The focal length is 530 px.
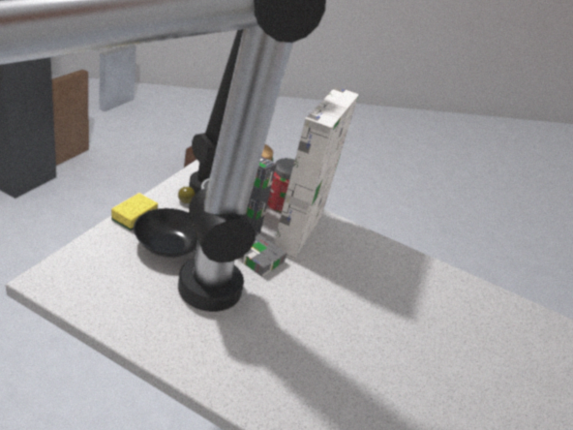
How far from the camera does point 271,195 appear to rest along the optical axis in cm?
124.6

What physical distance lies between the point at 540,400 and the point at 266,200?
62.6cm

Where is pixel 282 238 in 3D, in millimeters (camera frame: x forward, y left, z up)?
(1116, 10, -50)

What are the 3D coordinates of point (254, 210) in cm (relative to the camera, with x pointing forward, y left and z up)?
(112.0, 6.9, 0.9)

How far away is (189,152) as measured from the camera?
266.0 centimetres

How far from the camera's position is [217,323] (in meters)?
0.94

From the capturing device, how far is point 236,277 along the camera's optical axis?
3.273 feet

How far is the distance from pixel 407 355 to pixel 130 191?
1990 millimetres

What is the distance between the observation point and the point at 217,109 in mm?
1113

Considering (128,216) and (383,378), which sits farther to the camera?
(128,216)

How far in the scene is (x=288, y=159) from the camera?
4.122 feet

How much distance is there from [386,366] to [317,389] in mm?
146

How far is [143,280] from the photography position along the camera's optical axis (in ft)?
3.24

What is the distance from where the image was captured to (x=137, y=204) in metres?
1.12

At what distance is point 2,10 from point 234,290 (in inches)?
22.68
